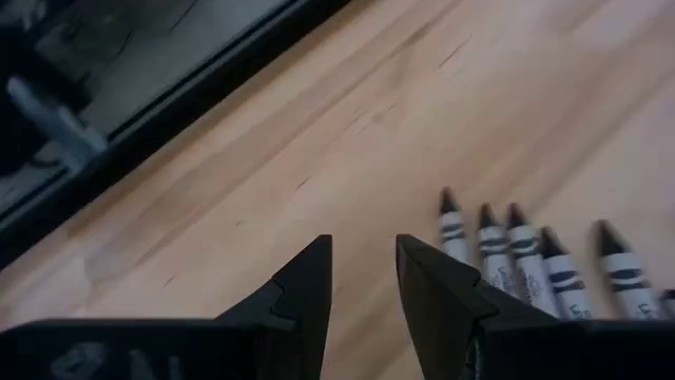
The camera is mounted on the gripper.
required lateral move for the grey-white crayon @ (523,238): right
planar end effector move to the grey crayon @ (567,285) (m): 0.066 right / 0.012 down
